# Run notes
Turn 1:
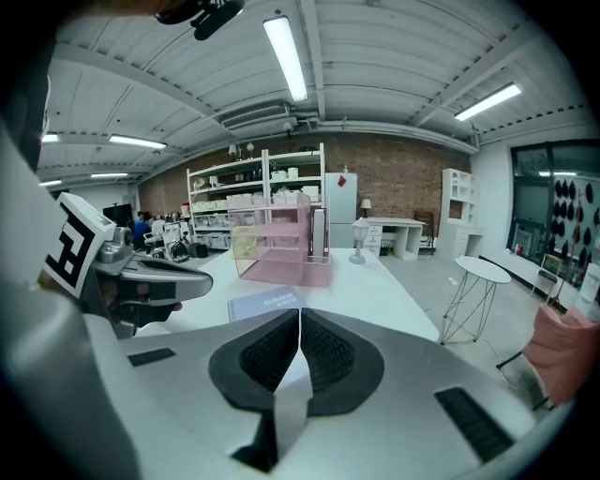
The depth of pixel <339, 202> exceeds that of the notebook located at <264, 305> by 1.90 m.
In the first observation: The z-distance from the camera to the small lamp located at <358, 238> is 0.56 m.
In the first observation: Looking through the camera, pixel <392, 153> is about 2.30 m away.
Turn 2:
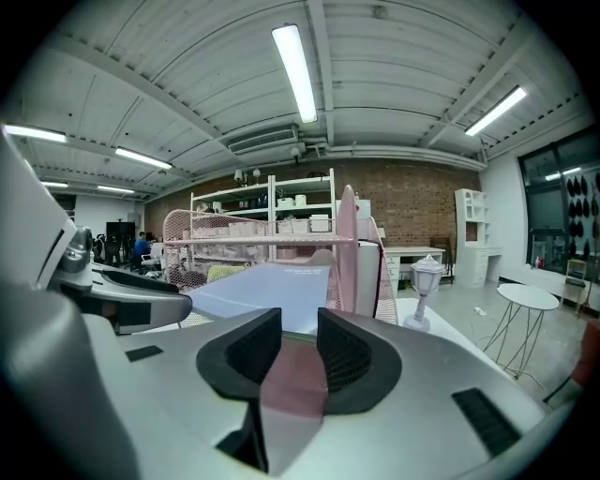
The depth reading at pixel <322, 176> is 2.05 m.
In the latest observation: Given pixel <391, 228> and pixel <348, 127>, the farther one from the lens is pixel <391, 228>.
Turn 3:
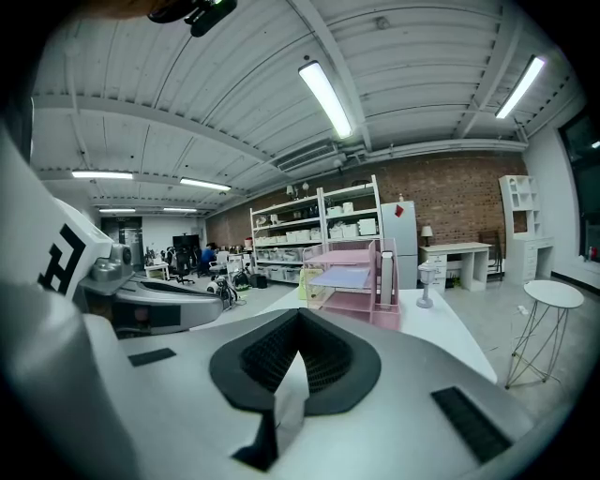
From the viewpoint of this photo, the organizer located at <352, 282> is 0.44 m away.
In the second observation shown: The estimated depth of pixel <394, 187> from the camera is 2.33 m.
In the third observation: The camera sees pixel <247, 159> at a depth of 2.75 m.
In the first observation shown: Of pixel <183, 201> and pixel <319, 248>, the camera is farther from pixel <183, 201>.
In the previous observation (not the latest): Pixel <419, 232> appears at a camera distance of 2.23 m.
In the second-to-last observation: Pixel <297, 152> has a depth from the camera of 2.19 m.
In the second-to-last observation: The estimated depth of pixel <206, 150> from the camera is 2.47 m.
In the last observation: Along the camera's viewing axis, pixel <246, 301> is 2.55 m out.
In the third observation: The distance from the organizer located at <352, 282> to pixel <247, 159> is 3.24 m.
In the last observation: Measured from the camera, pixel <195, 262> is 4.93 m away.
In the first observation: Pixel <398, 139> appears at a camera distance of 2.18 m.
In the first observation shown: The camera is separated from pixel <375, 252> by 2.40 m.
